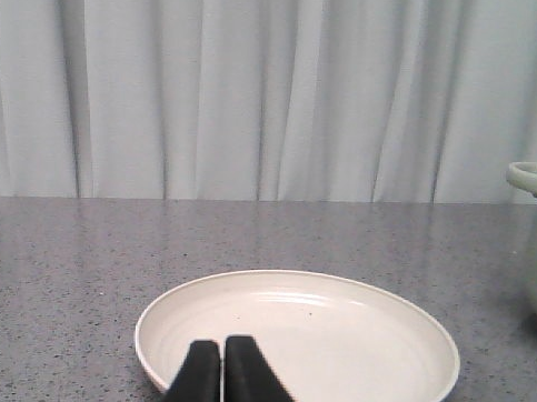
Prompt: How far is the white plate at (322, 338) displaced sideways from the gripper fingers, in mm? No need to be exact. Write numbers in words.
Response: right seventy-six millimetres

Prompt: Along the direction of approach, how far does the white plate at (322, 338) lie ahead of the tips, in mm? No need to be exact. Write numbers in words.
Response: two hundred twenty-six millimetres

